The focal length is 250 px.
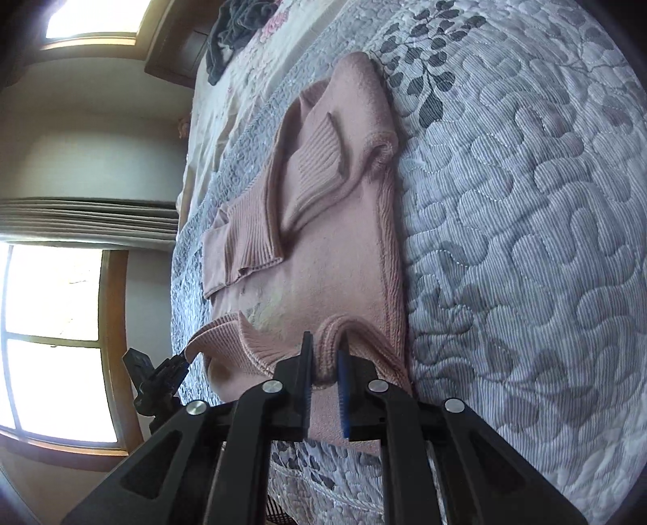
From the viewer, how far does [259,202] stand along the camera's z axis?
333mm

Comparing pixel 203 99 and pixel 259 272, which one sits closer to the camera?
pixel 259 272

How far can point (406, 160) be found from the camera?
0.542 ft

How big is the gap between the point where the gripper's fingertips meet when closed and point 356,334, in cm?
1.8

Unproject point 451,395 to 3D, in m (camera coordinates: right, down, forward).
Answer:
(0.077, 0.072, 0.122)

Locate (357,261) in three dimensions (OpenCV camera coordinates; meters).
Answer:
(0.026, -0.011, 0.193)

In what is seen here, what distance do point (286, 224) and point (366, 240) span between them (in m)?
0.12

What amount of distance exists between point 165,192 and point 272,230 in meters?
1.58

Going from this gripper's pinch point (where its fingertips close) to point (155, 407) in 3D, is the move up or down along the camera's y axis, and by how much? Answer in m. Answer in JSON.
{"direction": "down", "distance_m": 0.197}

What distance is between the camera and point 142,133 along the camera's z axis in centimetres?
138.1

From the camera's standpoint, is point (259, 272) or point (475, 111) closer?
point (475, 111)

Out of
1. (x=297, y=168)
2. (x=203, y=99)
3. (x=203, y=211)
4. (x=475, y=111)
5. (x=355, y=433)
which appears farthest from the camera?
(x=203, y=99)

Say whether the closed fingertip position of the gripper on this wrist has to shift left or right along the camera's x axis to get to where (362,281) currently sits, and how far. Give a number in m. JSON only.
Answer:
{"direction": "right", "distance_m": 0.028}

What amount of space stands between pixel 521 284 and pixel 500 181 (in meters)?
0.06

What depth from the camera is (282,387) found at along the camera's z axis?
76 mm

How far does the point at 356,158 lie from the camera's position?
0.608 feet

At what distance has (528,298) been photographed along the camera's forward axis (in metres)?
0.09

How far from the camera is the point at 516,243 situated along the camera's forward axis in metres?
0.10

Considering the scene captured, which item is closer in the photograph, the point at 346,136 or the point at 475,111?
the point at 475,111

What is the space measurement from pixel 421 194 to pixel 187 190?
95.0 centimetres

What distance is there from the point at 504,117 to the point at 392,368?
16.9cm

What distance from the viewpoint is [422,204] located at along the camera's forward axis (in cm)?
14.9

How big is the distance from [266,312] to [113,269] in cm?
151.1

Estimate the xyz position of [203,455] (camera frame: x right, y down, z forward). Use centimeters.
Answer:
(-3.4, 5.1, 5.0)

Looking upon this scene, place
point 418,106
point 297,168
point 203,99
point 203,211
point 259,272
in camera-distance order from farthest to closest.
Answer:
point 203,99 → point 203,211 → point 259,272 → point 297,168 → point 418,106

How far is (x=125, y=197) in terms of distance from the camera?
1.17 metres

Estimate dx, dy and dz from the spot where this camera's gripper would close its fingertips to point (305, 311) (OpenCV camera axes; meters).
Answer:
(-0.019, 0.000, 0.119)
